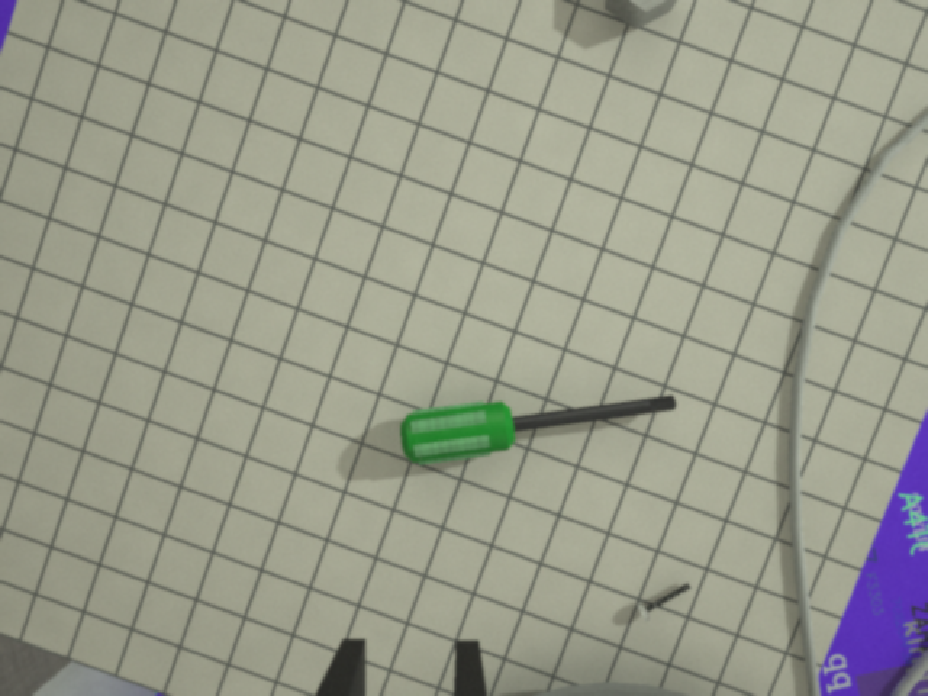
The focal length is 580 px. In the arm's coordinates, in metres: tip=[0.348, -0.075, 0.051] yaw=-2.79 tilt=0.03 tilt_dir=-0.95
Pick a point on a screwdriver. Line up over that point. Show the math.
Screwdriver: pixel (498, 427)
Spot straight below the gripper: (446, 474)
Offset right in the image ≈ 0.019 m
Offset up in the image ≈ 0.023 m
Image right, in the arm's axes = (cos(yaw), sin(yaw)) = (cos(-2.79), sin(-2.79)) = (-0.939, -0.344)
Image up, in the arm's axes = (-sin(yaw), cos(yaw)) = (0.344, -0.939)
Move = offset right × image right + offset up × image up = 0.019 × (-0.939, -0.344) + 0.023 × (0.344, -0.939) = (-0.010, -0.028) m
New position = tip + move = (0.348, -0.075) + (-0.010, -0.028) = (0.338, -0.103) m
Distance to move = √((-0.010)² + (-0.028)²) = 0.030 m
Already lined up (within 0.02 m)? 0.030 ≥ 0.02, so no
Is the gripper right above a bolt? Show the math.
Bolt: pixel (661, 601)
Spot straight below the gripper: (446, 474)
Offset right in the image ≈ 0.086 m
Offset up in the image ≈ -0.050 m
Image right, in the arm's axes = (cos(yaw), sin(yaw)) = (cos(-2.79), sin(-2.79)) = (-0.939, -0.344)
Image up, in the arm's axes = (-sin(yaw), cos(yaw)) = (0.344, -0.939)
Move = offset right × image right + offset up × image up = 0.086 × (-0.939, -0.344) + (-0.050) × (0.344, -0.939) = (-0.098, 0.017) m
New position = tip + move = (0.348, -0.075) + (-0.098, 0.017) = (0.250, -0.058) m
Distance to move = √((-0.098)² + 0.017²) = 0.099 m
Lined up (within 0.02 m)? 0.099 ≥ 0.02, so no
